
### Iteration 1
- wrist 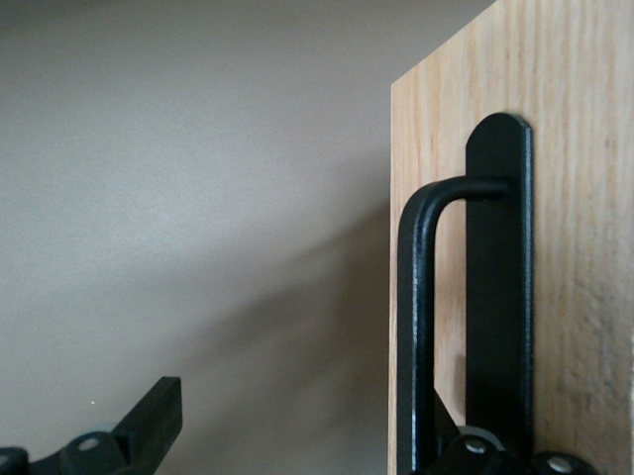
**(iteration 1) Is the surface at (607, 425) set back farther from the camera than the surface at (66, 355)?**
No.

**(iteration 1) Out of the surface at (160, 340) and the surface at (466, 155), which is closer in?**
The surface at (466, 155).


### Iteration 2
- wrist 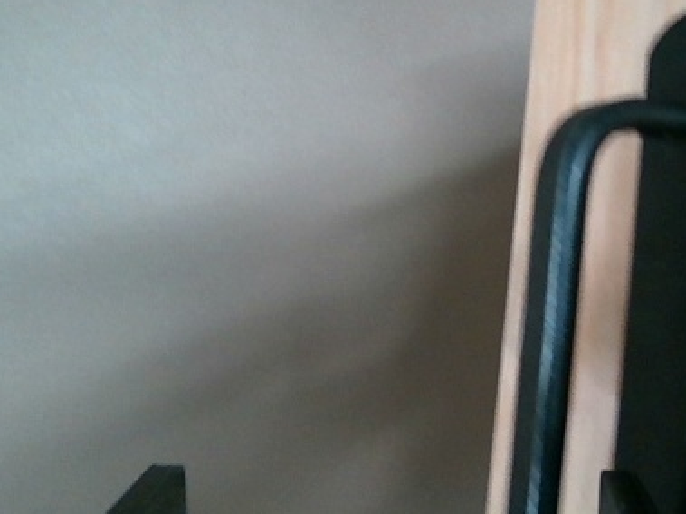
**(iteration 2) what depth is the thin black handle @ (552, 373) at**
5.2 inches.


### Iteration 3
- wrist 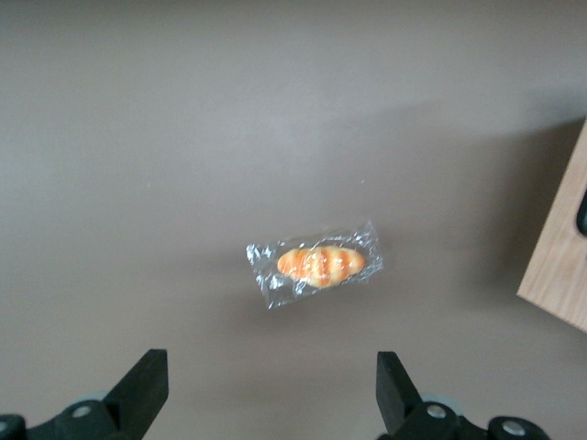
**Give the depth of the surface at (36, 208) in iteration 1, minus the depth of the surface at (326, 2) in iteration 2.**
-2.2 inches.

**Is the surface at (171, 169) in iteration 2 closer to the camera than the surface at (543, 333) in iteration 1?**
No.

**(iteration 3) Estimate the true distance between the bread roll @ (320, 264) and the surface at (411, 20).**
15.1 inches.

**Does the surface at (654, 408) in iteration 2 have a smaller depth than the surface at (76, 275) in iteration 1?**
Yes.

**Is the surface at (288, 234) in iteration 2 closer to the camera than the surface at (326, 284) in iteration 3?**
Yes.

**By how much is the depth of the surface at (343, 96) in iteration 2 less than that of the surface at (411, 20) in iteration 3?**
5.8 inches.

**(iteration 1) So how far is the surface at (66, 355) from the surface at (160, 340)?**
2.9 inches.

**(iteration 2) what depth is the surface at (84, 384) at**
14.3 inches.

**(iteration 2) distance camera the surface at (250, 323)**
14.8 inches.

